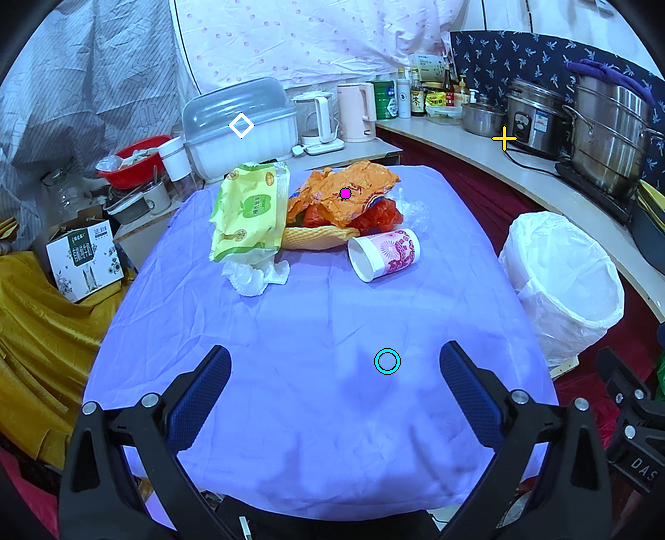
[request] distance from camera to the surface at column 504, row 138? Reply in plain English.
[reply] Somewhere near 28.7 inches.
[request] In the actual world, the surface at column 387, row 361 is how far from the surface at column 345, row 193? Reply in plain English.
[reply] approx 8.8 inches
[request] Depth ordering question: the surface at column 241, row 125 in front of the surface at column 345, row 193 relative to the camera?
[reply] no
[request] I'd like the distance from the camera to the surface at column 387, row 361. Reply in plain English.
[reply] Somewhere near 10.3 inches.
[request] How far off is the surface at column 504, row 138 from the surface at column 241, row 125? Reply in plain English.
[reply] They're about 37.5 inches apart.
